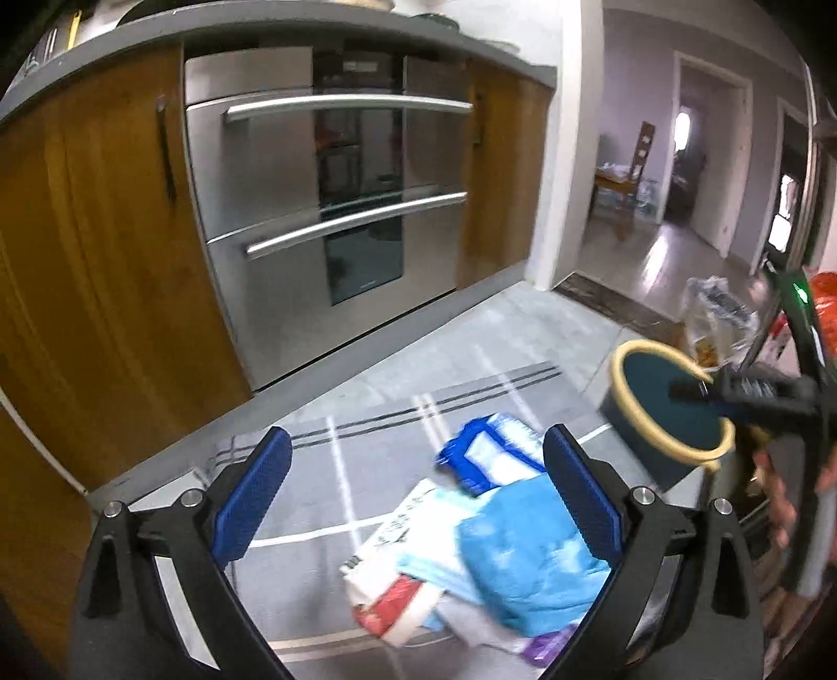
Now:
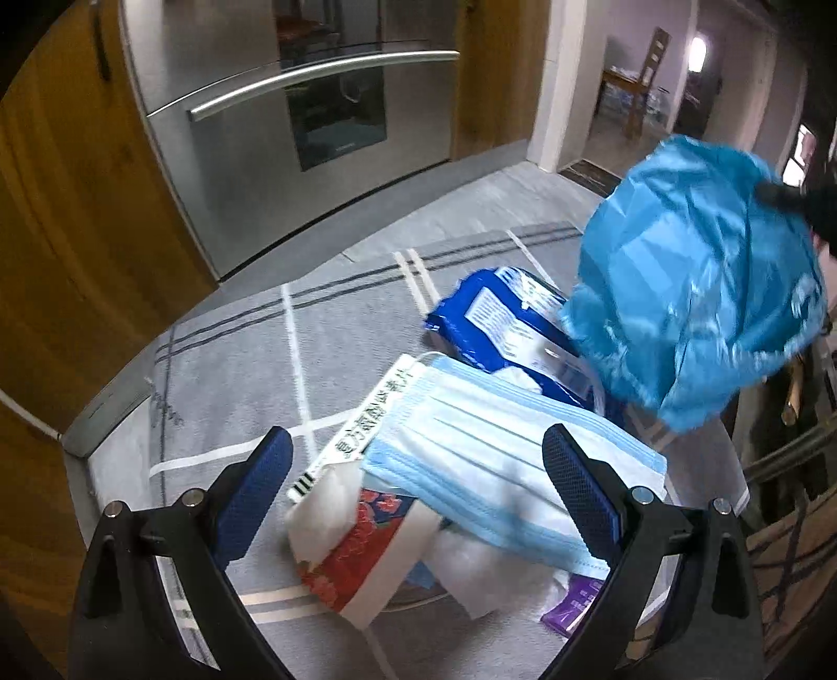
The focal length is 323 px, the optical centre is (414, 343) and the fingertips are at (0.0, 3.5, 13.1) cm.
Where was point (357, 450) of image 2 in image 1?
[391, 541]
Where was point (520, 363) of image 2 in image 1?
[502, 484]
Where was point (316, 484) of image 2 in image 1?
[362, 563]
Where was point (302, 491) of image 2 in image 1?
[351, 566]
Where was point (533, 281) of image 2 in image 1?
[516, 423]
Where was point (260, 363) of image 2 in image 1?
[313, 477]
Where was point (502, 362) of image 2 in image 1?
[489, 485]
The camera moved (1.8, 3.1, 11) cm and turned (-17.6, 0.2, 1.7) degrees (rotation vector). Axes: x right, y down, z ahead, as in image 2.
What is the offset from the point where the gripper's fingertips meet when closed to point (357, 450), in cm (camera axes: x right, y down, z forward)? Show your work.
Same point in image 1: (391, 541)
Lens distortion: large, but it has little effect on this depth
Corrected for the turn = (391, 541) rotated by (17.6, -0.2, -1.7) degrees = (397, 424)
Shift in x = 397 − 357 = 40 px
Pixels from centre = 397 − 414 = -17 px
Depth = (focal length × move right − pixels from centre × move ahead) ÷ shift = (323 × 1.8 − (-17) × 11) ÷ 40 = (581.4 − (-187)) ÷ 40 = 768.4 ÷ 40 = 19.2 cm
Right of the camera ≈ -3.6 cm
Down from the camera ≈ 6.7 cm
Offset = (right, down, depth) − fingertips = (-3.6, 6.7, 19.2) − (0.0, 3.5, 13.1) = (-3.6, 3.2, 6.1) cm
Would the fingertips close on that exact spot? no
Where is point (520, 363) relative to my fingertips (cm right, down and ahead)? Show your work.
Same point in image 1: (502, 484)
Lens distortion: too large to triangulate
Estimated depth ≈ 22.6 cm
Right of the camera ≈ 7.7 cm
Down from the camera ≈ 1.5 cm
Offset = (right, down, depth) − fingertips = (7.7, 1.5, 22.6) − (0.0, 3.5, 13.1) = (7.7, -2.0, 9.5) cm
Would the fingertips close on that exact spot? no
